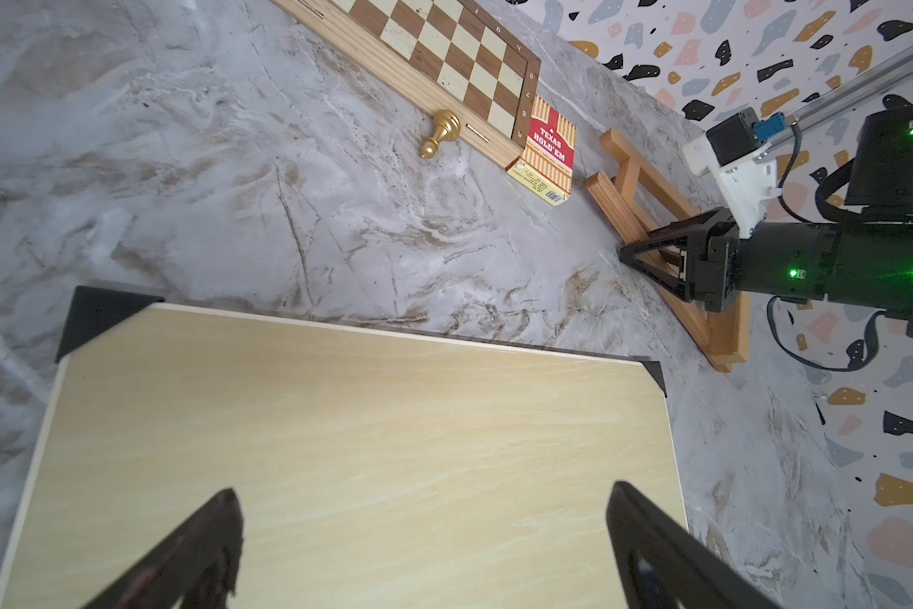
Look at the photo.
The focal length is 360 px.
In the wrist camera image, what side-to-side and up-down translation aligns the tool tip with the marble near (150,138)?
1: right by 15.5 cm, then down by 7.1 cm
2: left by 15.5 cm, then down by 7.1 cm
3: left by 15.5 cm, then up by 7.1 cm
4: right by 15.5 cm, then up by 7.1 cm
3: left by 15.5 cm, then up by 7.1 cm

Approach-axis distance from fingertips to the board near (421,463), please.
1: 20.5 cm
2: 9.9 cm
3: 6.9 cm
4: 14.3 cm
2: 9.9 cm

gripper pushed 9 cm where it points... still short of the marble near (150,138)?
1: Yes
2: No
1: Yes

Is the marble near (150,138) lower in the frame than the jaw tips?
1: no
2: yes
1: no

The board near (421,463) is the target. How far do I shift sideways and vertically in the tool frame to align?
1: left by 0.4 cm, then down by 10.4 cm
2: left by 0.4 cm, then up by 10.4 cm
1: left by 0.4 cm, then down by 10.4 cm

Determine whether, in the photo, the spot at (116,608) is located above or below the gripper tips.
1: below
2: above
1: below

